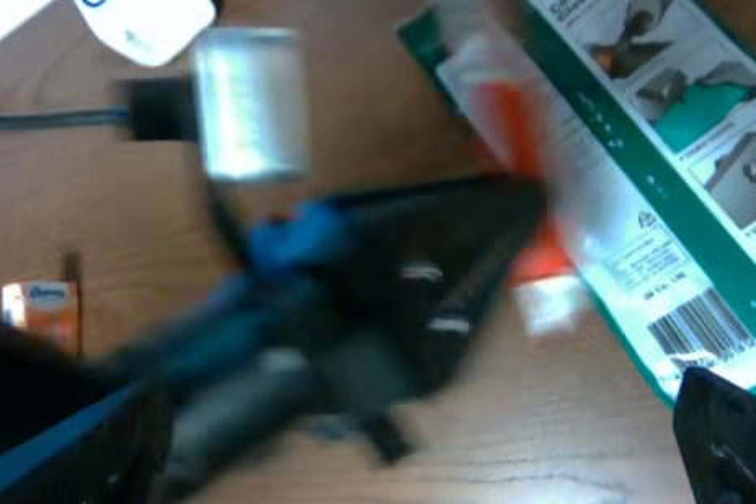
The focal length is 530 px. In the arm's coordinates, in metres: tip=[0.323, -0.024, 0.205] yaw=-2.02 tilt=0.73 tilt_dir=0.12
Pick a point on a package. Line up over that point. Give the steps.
Package: pixel (696, 147)
Going straight down, the gripper lands at: (586, 350)
Error right in the image ~ 0.061 m
Error up in the image ~ 0.102 m
Image right, in the arm's axes = (cos(yaw), sin(yaw)) = (cos(-2.02), sin(-2.02)) = (-0.434, -0.901)
Image up, in the arm's axes = (-sin(yaw), cos(yaw)) = (0.901, -0.434)
Move = error right * image right + error up * image up = 0.061 * (-0.434, -0.901) + 0.102 * (0.901, -0.434) = (0.065, -0.099) m
Target = tip + move = (0.323, -0.024) + (0.065, -0.099) = (0.388, -0.123) m
Length of the move = sqrt(0.065**2 + (-0.099)**2) = 0.118 m
Lined up before the move (within 0.02 m)? 0.118 >= 0.02, so no
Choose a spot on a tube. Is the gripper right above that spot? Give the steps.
Tube: pixel (490, 90)
Going straight down, the gripper lands at: (586, 350)
Error right in the image ~ -0.046 m
Error up in the image ~ 0.152 m
Image right, in the arm's axes = (cos(yaw), sin(yaw)) = (cos(-2.02), sin(-2.02)) = (-0.434, -0.901)
Image up, in the arm's axes = (-sin(yaw), cos(yaw)) = (0.901, -0.434)
Move = error right * image right + error up * image up = -0.046 * (-0.434, -0.901) + 0.152 * (0.901, -0.434) = (0.157, -0.025) m
Target = tip + move = (0.323, -0.024) + (0.157, -0.025) = (0.480, -0.049) m
Length of the move = sqrt(0.157**2 + (-0.025)**2) = 0.159 m
Lined up (within 0.02 m)? 0.159 >= 0.02, so no
